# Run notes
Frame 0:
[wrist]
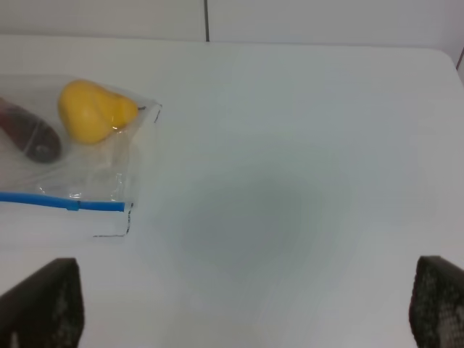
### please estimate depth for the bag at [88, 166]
About 53.0cm

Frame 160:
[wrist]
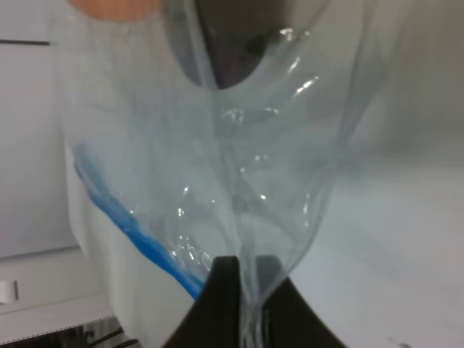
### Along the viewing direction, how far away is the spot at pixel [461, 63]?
About 14.5cm

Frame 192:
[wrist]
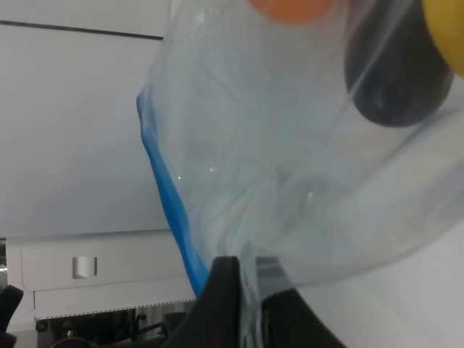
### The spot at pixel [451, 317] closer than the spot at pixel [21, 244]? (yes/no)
Yes

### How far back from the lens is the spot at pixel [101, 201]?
About 92.2cm

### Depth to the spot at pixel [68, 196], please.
About 89.5cm

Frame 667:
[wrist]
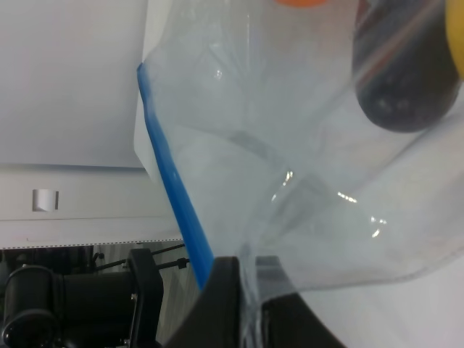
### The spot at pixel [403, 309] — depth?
About 27.7cm

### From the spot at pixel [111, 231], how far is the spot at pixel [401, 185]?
About 144.1cm

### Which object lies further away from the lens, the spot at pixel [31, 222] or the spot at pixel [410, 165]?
The spot at pixel [31, 222]

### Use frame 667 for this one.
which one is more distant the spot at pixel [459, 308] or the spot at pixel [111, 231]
The spot at pixel [111, 231]

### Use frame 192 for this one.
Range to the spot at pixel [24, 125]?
About 80.9cm

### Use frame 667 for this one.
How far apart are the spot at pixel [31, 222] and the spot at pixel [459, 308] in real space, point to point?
About 149.1cm

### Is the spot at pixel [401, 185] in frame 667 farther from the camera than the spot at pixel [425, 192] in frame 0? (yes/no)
No

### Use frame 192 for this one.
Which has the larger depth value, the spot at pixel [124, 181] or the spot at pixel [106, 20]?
The spot at pixel [124, 181]

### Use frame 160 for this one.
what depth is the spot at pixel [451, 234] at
About 15.5cm

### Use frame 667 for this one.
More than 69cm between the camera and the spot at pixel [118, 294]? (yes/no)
No

